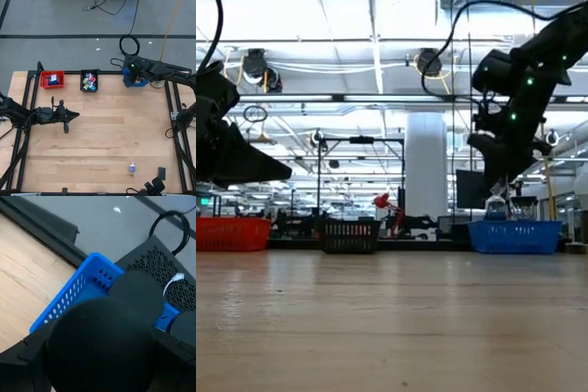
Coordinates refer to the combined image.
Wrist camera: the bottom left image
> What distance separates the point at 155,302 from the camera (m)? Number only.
0.147
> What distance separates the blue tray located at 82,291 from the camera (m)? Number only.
0.232
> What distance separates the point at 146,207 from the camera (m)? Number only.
1.208
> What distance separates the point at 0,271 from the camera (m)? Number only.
0.220
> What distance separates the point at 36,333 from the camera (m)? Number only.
0.080
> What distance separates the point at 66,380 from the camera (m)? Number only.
0.067
